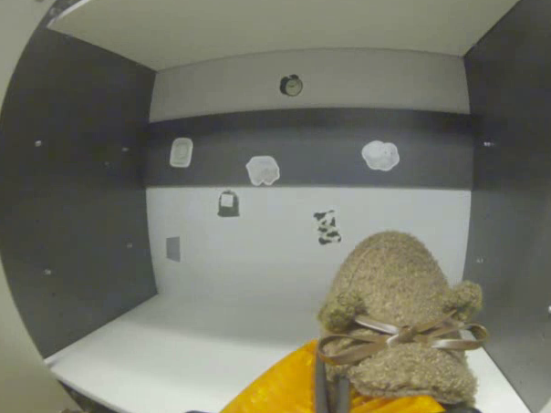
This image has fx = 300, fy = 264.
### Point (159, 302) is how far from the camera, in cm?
Somewhere near 42.7 centimetres.

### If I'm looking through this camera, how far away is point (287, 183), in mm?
I'd estimate 389 millimetres.

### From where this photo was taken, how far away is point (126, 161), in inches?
15.6 inches from the camera.

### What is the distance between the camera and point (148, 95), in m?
Maybe 0.422 metres.

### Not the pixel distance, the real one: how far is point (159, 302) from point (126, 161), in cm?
About 25.1 centimetres.

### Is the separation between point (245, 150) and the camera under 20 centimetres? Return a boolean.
False

